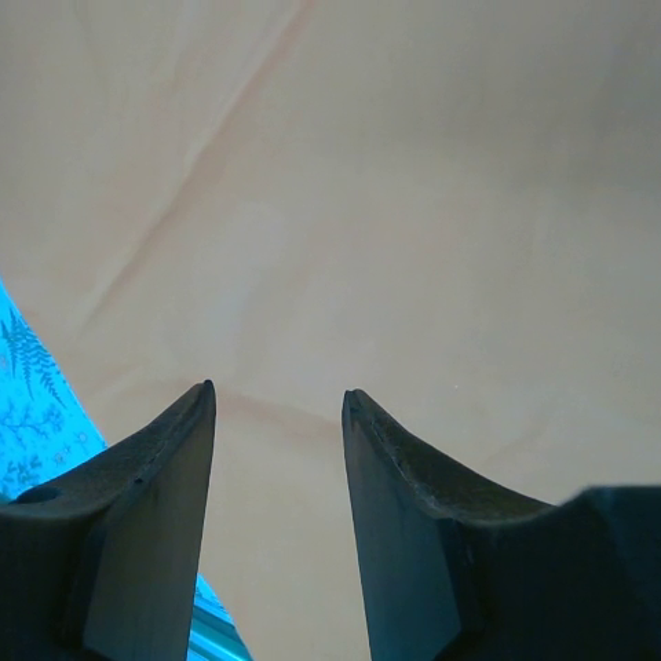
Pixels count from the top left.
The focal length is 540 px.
Prompt: Sideways move to line up with the paper at (444, 207), please. Report lengths in m.
Response: Should be 0.071 m right.

Prompt: Give the along-axis distance from the fingertip plane to the paper at (444, 207). Report lengths in m.
Response: Estimated 0.111 m.

